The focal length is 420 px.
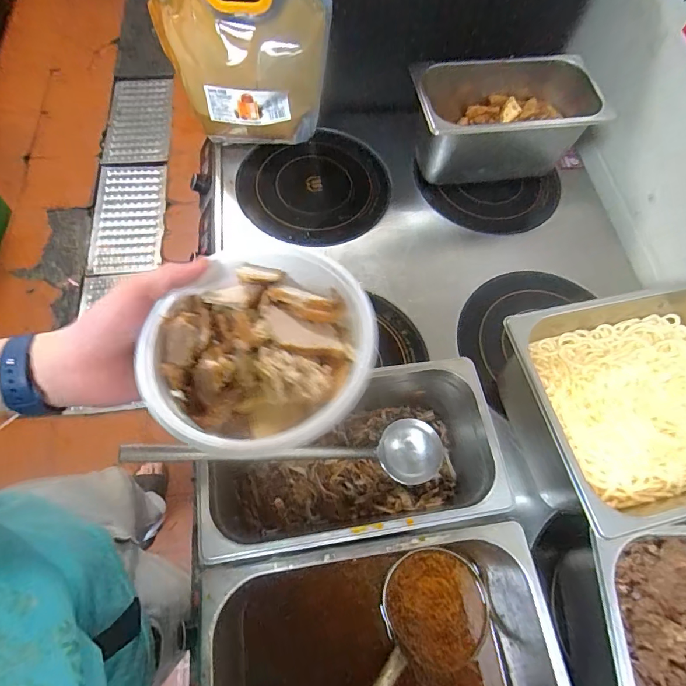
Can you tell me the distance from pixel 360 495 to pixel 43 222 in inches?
77.62

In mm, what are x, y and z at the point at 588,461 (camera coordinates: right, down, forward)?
(301, 144, 519)

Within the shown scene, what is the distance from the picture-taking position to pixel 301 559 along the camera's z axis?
1.325ft

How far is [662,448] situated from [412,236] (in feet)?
2.66

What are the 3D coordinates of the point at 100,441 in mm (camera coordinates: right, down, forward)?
(-835, 341, 1464)

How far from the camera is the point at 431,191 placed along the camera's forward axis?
82.5 centimetres

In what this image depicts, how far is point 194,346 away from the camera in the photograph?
303 millimetres

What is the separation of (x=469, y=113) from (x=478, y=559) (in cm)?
73.7

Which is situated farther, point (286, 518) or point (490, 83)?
point (490, 83)

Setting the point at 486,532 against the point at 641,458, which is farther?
the point at 641,458

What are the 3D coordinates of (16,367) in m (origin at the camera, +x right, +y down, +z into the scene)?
(-0.225, 0.017, 0.292)

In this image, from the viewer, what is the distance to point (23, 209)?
181.2cm

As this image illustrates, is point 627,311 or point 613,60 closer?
point 627,311

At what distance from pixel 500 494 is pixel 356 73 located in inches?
31.79

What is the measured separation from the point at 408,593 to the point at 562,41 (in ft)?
3.39

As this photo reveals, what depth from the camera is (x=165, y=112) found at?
2.23m

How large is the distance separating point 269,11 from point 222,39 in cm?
9.7

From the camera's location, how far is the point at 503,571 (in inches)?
17.99

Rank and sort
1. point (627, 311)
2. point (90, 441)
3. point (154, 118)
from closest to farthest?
point (627, 311), point (90, 441), point (154, 118)

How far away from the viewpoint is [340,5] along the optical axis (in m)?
0.74

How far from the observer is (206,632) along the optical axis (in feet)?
1.23

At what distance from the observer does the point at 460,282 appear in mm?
754

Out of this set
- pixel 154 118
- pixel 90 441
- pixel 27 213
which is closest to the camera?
pixel 90 441
